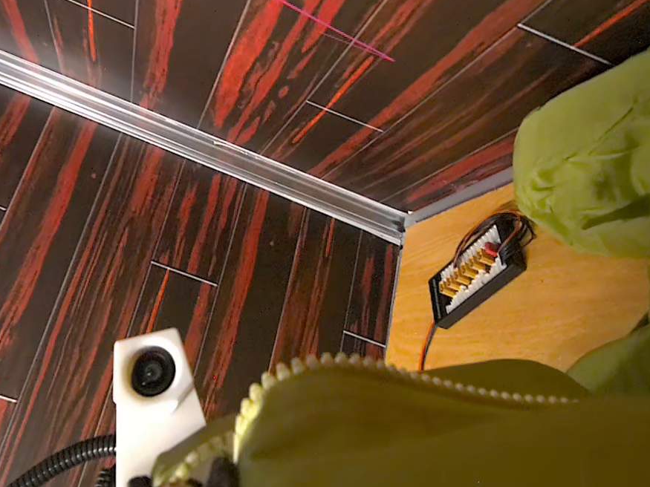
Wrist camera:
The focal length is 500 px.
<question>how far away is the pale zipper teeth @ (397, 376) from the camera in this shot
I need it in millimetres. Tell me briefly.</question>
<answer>The depth is 124 mm.</answer>
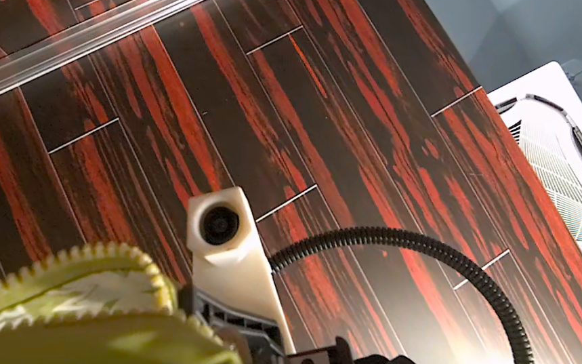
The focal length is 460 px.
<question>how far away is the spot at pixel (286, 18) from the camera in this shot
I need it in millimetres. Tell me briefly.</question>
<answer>The depth is 747 mm.</answer>
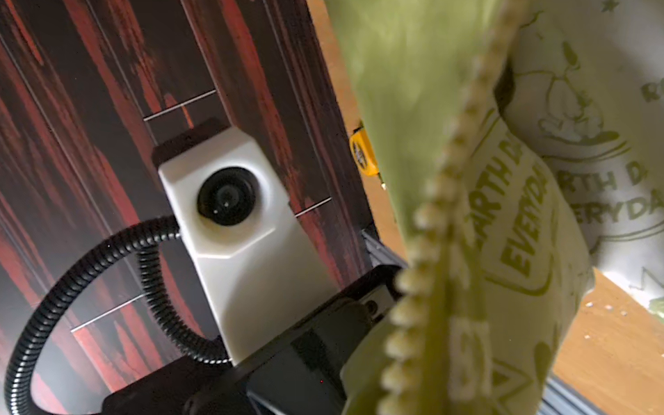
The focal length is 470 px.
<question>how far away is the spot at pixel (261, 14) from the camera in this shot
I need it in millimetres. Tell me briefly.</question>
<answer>The depth is 709 mm.</answer>
